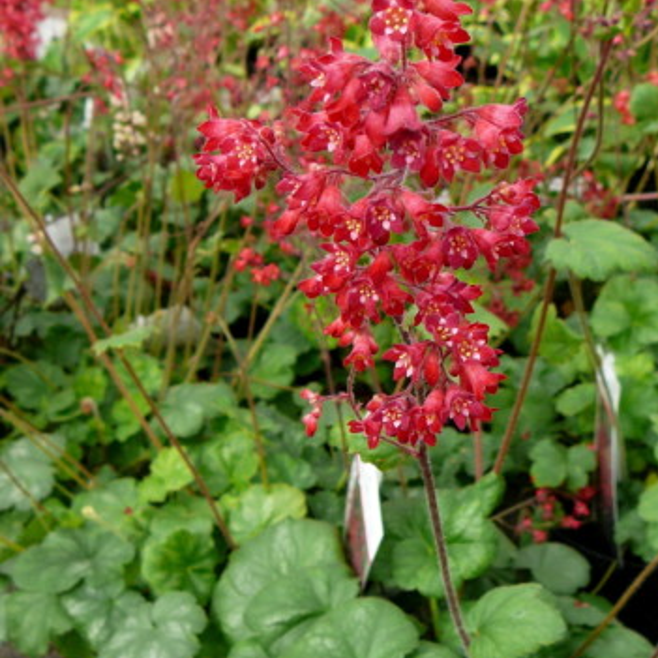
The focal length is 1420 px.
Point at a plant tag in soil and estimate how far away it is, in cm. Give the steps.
Position in the image: (608, 439)
Opposite edges: (604, 349), (610, 540)
Size in pixels = √((610 − 604)² + (540 − 349)²) = 191 px
Actual size ≈ 8.6 cm
Depth = focal length × actual size ÷ size in pixels = 1420 × 8.6 ÷ 191 = 63.9 cm
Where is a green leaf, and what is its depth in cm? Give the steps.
Position in the image: (282, 568)
Opposite edges: (218, 617), (338, 540)
Size in pixels = √((338 − 218)² + (617 − 540)²) = 143 px
Actual size ≈ 5.8 cm
Depth = focal length × actual size ÷ size in pixels = 1420 × 5.8 ÷ 143 = 57.6 cm
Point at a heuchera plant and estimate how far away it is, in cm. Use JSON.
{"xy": [394, 205], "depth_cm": 39.9}
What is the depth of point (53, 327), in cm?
76.0
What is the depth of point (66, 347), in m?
0.76
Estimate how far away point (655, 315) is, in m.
0.69
